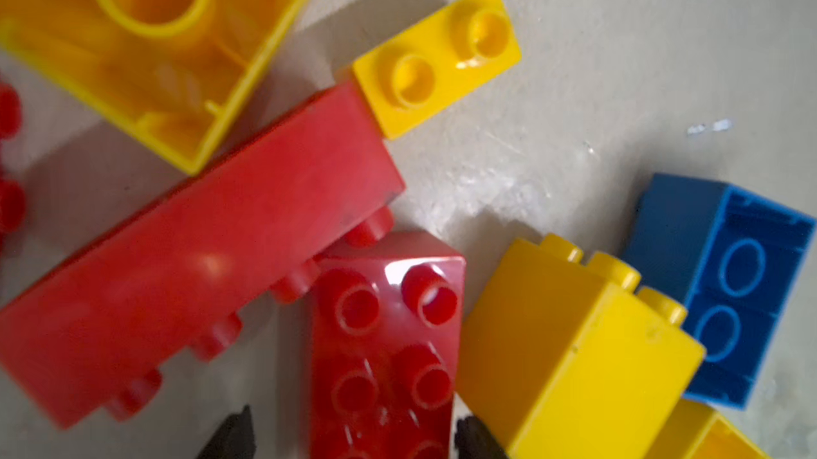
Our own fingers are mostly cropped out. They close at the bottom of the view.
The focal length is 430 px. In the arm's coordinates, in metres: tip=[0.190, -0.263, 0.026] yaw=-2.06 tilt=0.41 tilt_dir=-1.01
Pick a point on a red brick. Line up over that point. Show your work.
Red brick: at (381, 391)
Where the gripper would land: (354, 447)
Offset right in the picture ≈ 0.005 m
Offset up in the picture ≈ 0.014 m
Picture right, in the arm's axes = (cos(yaw), sin(yaw)) = (cos(-2.06), sin(-2.06)) = (-0.470, -0.883)
Picture up, in the arm's axes = (-sin(yaw), cos(yaw)) = (0.883, -0.470)
Move = offset right · picture right + offset up · picture up = 0.005 · (-0.470, -0.883) + 0.014 · (0.883, -0.470) = (0.010, -0.011) m
Target = tip + move = (0.190, -0.263) + (0.010, -0.011) = (0.200, -0.274) m
Distance to move = √(0.010² + (-0.011)²) = 0.015 m
Lined up before moving (within 0.02 m)? 0.015 < 0.02, so yes
